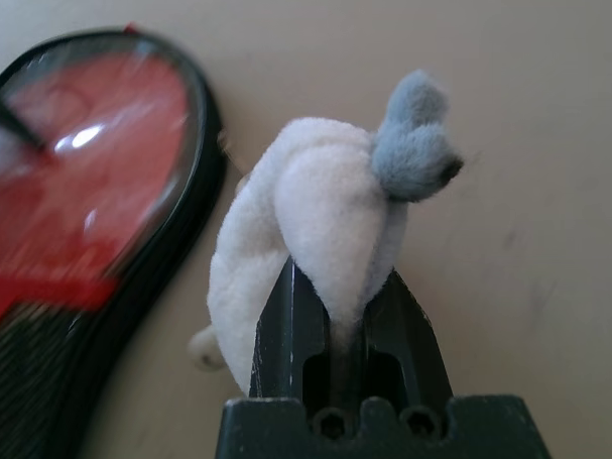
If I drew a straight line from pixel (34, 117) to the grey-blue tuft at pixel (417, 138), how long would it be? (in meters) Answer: 0.254
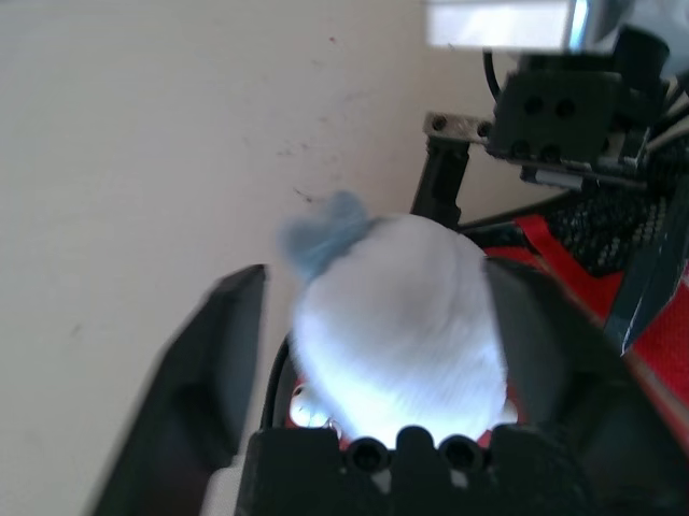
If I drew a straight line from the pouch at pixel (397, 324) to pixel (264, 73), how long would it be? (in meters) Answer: 0.295
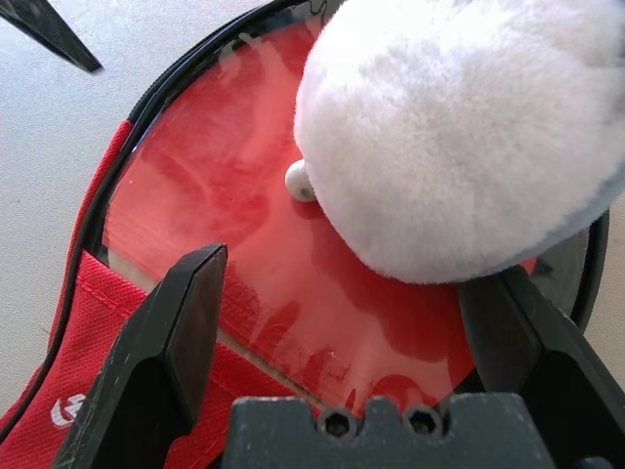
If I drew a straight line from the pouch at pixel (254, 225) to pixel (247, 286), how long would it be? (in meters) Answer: 0.023
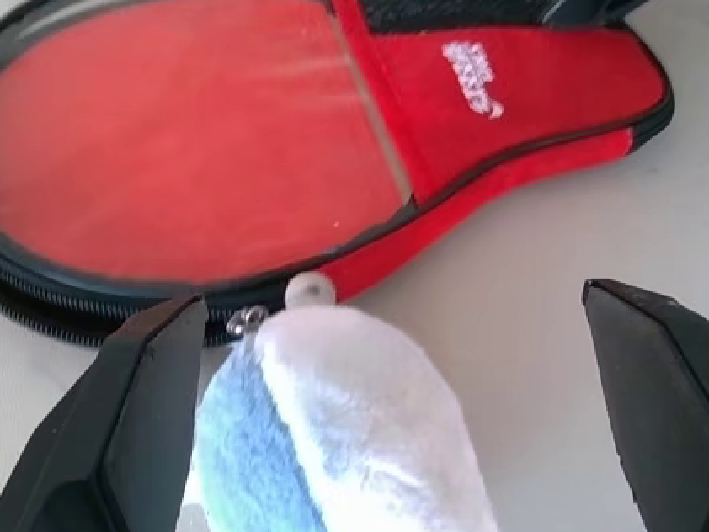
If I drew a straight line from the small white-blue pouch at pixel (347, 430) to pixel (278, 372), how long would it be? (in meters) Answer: 0.020
